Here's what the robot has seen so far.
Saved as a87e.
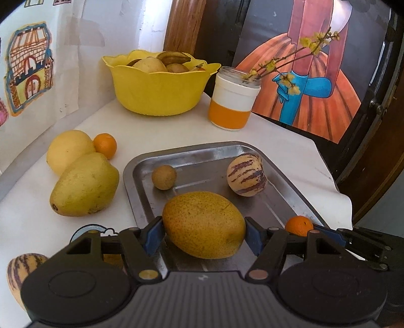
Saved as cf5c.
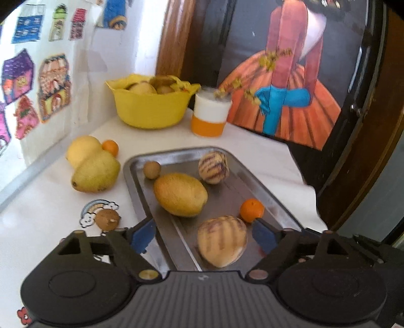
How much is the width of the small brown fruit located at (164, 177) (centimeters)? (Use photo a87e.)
2.8 centimeters
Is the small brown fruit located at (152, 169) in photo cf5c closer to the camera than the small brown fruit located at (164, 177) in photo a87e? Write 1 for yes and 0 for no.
0
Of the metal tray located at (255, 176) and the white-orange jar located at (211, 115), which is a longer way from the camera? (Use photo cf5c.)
the white-orange jar
